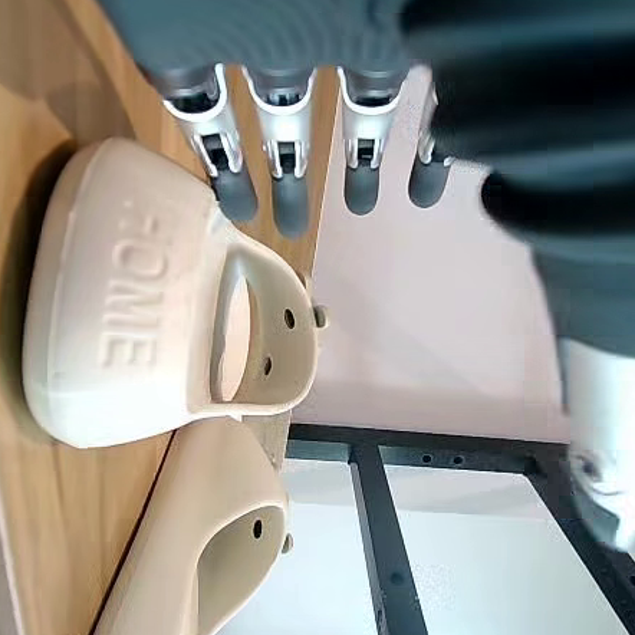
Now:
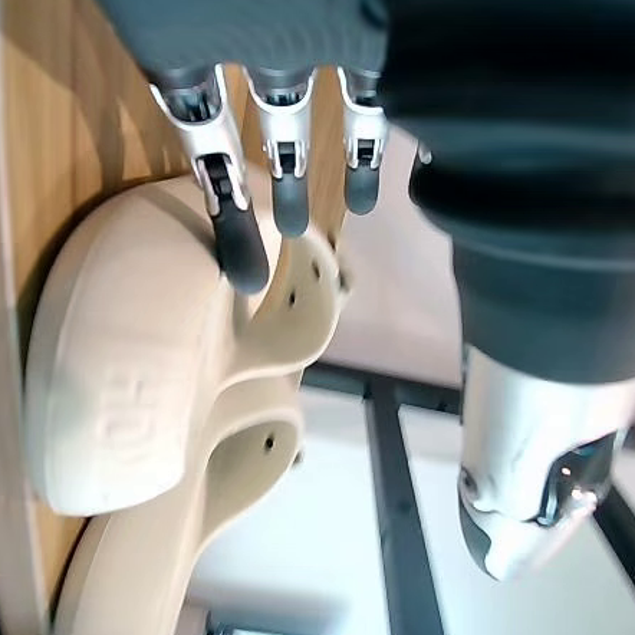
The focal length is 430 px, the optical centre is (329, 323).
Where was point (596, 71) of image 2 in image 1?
on the gripper
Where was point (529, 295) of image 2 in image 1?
moved
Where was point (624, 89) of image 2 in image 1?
on the gripper
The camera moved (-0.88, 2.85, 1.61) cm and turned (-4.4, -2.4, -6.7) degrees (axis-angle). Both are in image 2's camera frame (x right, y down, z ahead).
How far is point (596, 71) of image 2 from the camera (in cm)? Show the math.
Same point in image 1: it moves with the camera, so can't triangulate
Depth ≈ 4.0 cm
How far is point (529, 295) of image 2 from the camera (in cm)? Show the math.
Same point in image 1: it moved, so can't triangulate
Depth ≈ 6.4 cm
